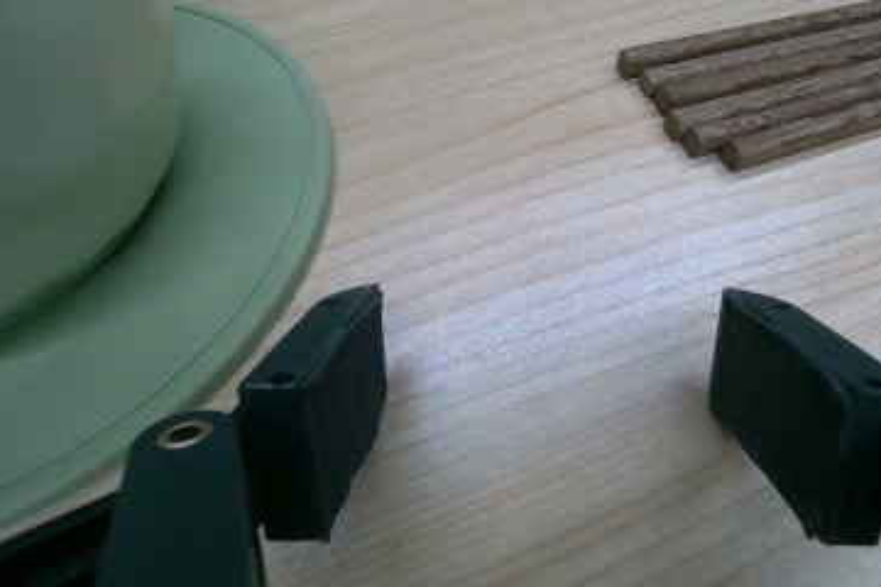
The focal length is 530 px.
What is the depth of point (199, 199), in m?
0.12
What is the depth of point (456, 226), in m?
0.13
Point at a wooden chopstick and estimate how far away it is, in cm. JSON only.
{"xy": [657, 55], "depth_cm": 15.0}
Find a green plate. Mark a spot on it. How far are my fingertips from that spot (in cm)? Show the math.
Where the fingertips would meet: pixel (542, 329), depth ≈ 11.4 cm
Green plate: pixel (130, 348), depth ≈ 10.5 cm
Forward = object depth - fingertip depth = 10.5 - 11.4 = -0.9 cm
Right of the fingertips ≈ -8.2 cm
Down from the fingertips ≈ 0.3 cm
Distance = √(forward² + right² + down²) = √((-0.9)² + (-8.2)² + 0.3²) = 8.3 cm
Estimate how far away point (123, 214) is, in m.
0.10
